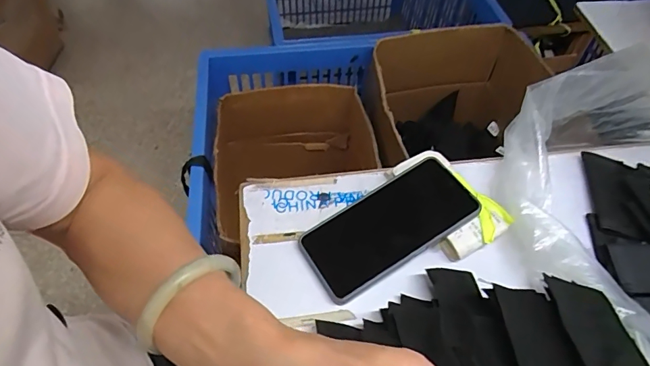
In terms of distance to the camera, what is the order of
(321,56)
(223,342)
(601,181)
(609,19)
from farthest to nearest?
1. (321,56)
2. (609,19)
3. (601,181)
4. (223,342)

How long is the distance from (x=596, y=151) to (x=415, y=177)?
0.229m

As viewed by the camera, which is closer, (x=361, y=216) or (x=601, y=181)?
(x=361, y=216)

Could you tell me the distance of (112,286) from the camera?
268 mm

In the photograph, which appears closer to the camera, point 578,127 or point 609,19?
point 578,127

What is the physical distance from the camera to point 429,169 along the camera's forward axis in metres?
0.438

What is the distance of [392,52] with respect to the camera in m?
1.062

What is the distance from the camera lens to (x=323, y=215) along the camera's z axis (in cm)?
44.1

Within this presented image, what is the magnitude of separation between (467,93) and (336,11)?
0.789 meters

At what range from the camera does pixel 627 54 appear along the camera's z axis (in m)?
0.400

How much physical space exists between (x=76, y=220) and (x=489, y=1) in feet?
4.122

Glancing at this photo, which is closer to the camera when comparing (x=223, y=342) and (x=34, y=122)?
(x=223, y=342)

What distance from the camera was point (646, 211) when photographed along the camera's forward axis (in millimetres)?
433

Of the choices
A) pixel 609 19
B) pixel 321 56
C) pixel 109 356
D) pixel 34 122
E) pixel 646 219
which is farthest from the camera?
pixel 321 56

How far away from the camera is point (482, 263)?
0.418 m

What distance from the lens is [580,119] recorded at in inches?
19.22

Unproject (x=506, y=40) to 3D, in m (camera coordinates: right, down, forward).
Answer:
(0.440, -0.345, 1.039)

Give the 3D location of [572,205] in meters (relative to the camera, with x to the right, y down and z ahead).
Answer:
(0.261, 0.024, 0.451)

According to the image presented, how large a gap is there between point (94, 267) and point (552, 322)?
311 mm

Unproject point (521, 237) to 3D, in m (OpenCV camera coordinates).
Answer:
(0.185, 0.051, 0.402)

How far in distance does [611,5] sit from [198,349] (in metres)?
0.977

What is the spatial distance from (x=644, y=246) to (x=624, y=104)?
6.15 inches

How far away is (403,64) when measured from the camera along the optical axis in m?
1.087
